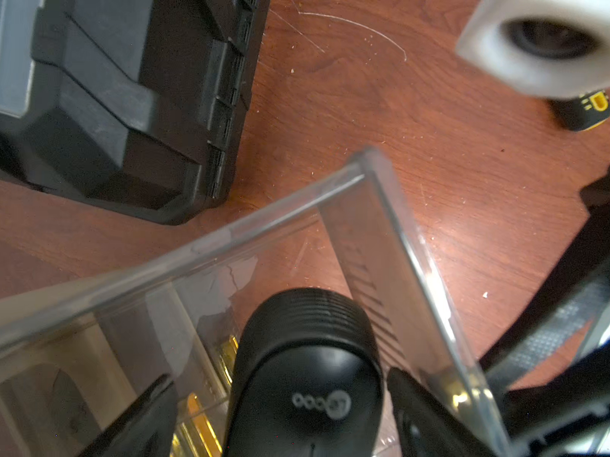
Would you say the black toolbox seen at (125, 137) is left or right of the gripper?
left
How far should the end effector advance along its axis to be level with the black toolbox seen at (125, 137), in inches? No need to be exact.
2 inches
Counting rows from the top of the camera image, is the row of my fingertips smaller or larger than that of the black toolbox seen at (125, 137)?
larger
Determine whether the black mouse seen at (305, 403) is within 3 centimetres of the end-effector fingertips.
yes
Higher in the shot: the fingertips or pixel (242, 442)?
the fingertips
